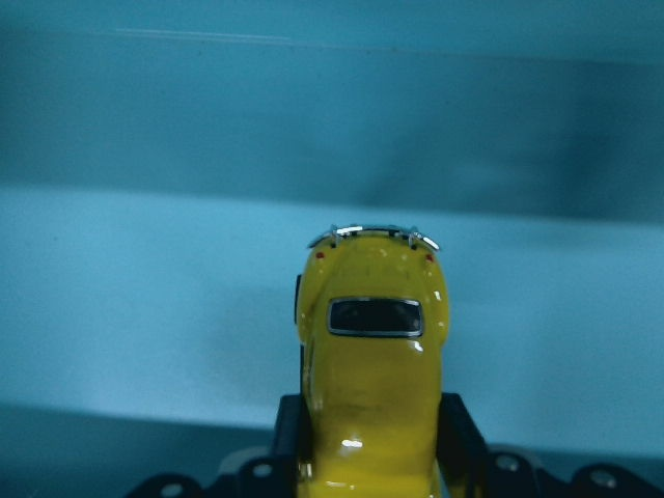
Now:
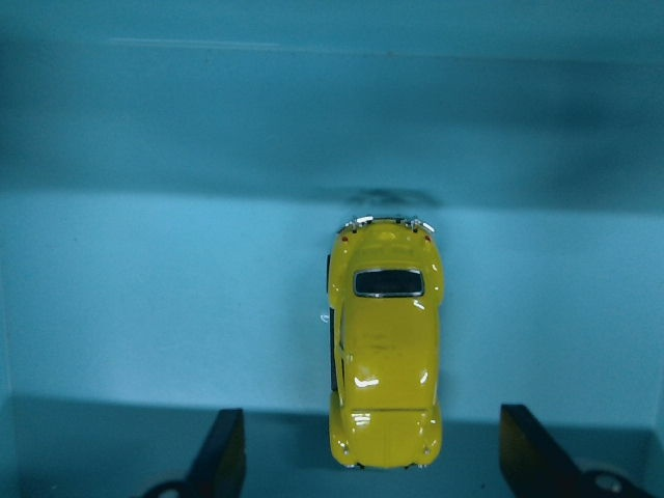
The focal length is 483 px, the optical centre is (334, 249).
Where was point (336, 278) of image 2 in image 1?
moved
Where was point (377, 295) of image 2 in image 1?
moved
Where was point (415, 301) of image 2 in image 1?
moved
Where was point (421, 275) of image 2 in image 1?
moved
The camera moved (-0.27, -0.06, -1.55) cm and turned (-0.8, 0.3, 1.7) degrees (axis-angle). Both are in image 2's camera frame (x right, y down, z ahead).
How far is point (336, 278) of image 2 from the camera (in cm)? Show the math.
Same point in image 1: it moved, so can't triangulate
Estimated depth ≈ 19.1 cm
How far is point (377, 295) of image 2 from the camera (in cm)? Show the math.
Same point in image 1: it moved, so can't triangulate
Estimated depth ≈ 18.4 cm
